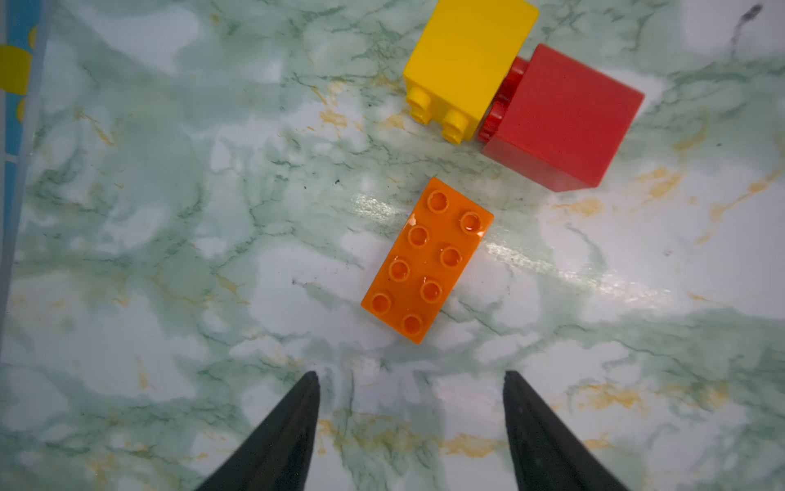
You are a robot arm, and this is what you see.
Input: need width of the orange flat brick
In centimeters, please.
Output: 3.2 cm
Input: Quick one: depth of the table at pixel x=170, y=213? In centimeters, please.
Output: 14.3 cm
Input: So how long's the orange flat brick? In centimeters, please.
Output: 6.4 cm
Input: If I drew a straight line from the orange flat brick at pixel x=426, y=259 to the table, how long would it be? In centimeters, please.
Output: 13.6 cm
